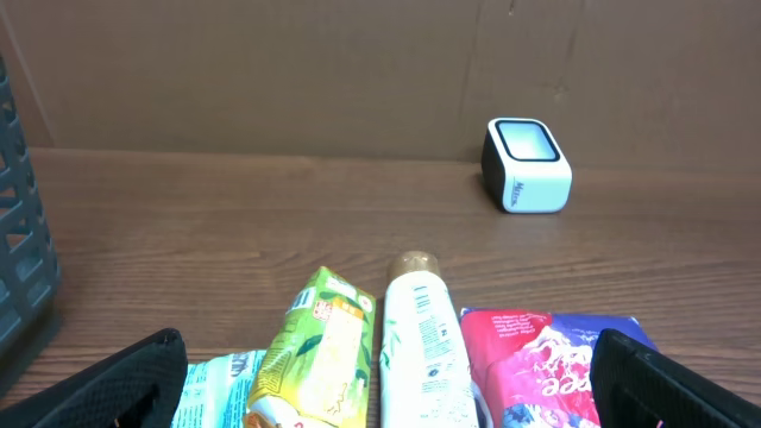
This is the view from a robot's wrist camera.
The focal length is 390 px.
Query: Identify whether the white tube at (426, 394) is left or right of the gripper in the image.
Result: right
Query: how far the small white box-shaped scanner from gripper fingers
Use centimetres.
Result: roughly 43.5 centimetres
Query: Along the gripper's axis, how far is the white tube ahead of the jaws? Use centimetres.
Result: roughly 8.8 centimetres
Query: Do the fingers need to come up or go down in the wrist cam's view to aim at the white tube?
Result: down
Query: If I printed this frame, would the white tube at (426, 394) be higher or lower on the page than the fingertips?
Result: lower
